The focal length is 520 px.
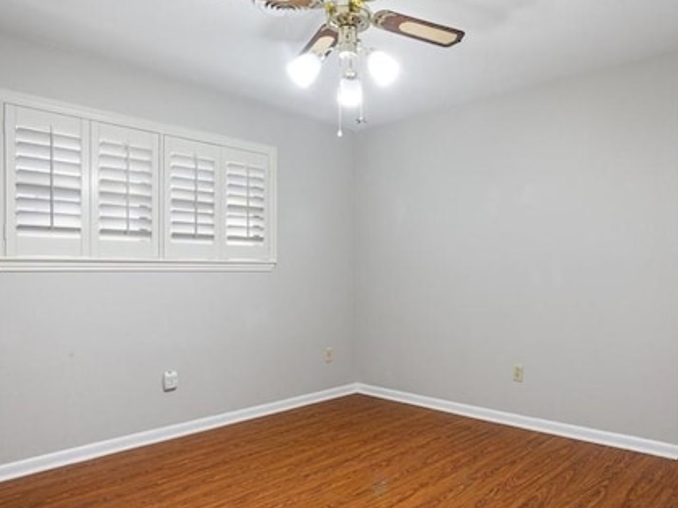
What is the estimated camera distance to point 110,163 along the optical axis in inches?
138

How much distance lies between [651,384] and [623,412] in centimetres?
27

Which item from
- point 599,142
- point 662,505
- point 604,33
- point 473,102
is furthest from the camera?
point 473,102

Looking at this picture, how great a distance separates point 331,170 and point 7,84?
2.58 metres

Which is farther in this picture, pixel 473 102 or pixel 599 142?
pixel 473 102

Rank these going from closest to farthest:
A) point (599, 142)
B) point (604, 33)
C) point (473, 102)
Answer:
point (604, 33)
point (599, 142)
point (473, 102)

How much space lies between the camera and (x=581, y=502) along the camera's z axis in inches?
99.4

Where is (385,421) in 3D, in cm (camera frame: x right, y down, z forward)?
(37, 133, 403)

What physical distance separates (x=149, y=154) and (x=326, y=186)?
66.8 inches

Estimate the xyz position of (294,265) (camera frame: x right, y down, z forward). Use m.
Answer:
(-0.38, 0.11, 4.58)

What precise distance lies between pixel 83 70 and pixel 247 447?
267 centimetres

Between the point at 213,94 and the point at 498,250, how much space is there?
2.51 meters

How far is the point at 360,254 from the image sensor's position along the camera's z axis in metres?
5.05

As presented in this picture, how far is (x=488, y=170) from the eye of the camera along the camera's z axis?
13.5 ft

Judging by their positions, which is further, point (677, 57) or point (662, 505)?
point (677, 57)

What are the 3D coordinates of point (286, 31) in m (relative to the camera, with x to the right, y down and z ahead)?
(-0.30, -1.29, 3.06)

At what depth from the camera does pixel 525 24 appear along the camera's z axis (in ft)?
9.53

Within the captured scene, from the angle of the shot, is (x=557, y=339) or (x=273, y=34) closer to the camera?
(x=273, y=34)

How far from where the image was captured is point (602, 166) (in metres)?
3.46

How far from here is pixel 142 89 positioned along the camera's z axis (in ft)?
12.1

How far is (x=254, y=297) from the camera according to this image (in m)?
4.28

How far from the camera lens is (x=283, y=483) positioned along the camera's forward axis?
290cm

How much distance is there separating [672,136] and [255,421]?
3575mm
